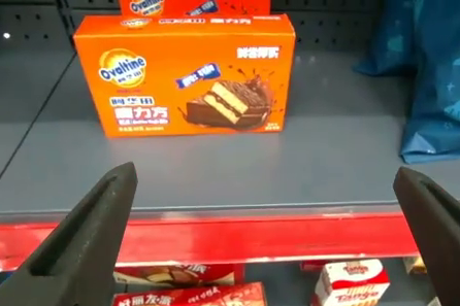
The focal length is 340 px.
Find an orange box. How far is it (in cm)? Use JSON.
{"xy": [187, 75], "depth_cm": 28.7}
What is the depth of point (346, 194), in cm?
28.0
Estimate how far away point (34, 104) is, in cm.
36.5
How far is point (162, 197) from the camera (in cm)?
27.4
